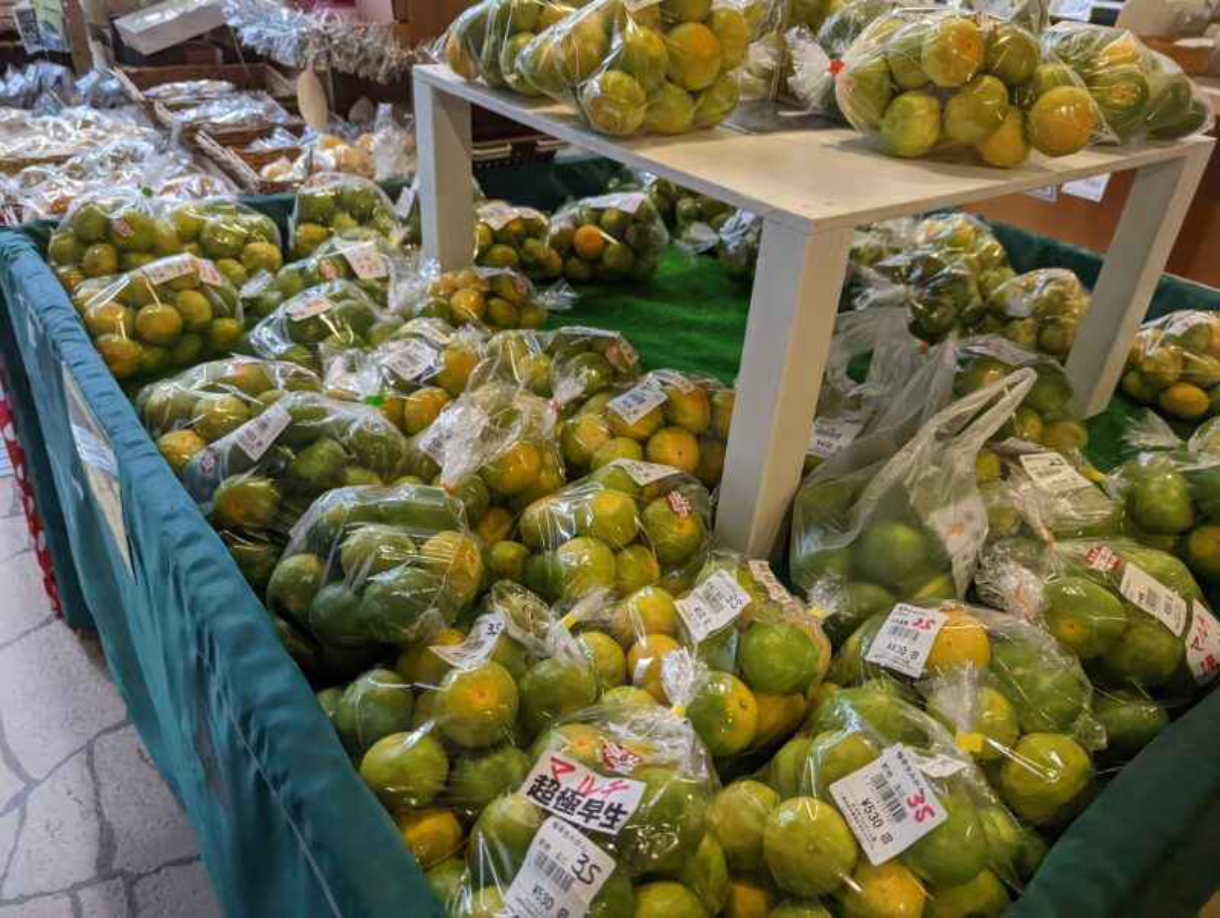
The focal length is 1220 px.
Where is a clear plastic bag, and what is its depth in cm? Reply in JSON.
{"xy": [898, 513], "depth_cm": 93.3}
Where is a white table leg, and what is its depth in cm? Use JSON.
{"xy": [780, 381], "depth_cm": 87.2}
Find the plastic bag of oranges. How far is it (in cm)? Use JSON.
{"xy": [963, 89], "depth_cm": 90.3}
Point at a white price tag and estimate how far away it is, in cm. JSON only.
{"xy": [581, 793], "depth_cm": 71.3}
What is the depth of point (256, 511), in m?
0.921
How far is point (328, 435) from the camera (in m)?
0.972
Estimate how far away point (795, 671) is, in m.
0.816
